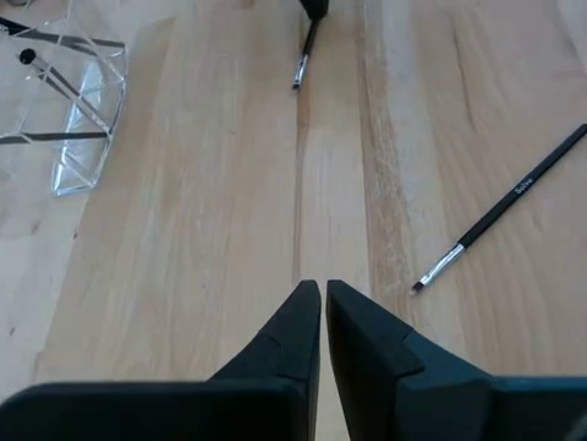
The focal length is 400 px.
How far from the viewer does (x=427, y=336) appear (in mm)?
208

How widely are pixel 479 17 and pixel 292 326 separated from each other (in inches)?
12.08

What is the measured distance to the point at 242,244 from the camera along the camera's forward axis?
26.5cm

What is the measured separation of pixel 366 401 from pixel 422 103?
243 mm

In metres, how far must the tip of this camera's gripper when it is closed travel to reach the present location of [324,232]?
0.144

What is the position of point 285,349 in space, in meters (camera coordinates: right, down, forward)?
(-0.001, 0.022, 0.067)

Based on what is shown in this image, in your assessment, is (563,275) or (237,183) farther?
(237,183)

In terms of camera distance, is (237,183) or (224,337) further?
(237,183)

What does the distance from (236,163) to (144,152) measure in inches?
3.65

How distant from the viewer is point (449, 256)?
0.221m

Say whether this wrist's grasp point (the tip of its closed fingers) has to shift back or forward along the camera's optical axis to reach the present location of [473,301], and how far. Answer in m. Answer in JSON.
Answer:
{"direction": "forward", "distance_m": 0.099}

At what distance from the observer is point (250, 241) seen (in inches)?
10.41

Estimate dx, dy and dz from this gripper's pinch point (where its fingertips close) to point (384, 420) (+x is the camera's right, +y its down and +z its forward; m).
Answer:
(0.009, 0.012, -0.045)

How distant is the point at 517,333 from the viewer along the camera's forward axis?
197mm

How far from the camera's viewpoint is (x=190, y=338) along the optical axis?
245mm

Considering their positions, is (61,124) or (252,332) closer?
(252,332)

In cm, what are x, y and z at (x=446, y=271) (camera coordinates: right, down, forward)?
(8.4, 2.8, 22.0)

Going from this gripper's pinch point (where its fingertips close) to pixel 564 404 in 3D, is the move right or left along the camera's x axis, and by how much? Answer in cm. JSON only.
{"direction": "right", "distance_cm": 1.8}

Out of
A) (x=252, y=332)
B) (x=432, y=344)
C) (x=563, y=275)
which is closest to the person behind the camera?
(x=432, y=344)

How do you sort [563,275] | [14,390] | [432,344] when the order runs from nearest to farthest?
[432,344] < [563,275] < [14,390]

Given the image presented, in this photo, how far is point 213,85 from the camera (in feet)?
1.140

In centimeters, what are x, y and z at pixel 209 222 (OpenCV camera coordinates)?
(-6.0, 0.1, 28.1)

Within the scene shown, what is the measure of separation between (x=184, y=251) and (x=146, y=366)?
0.258 ft

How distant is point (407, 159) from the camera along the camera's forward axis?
25.8 cm

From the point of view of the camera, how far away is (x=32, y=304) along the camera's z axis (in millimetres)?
296

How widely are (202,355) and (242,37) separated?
28.2 cm

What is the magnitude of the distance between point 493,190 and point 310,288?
0.175m
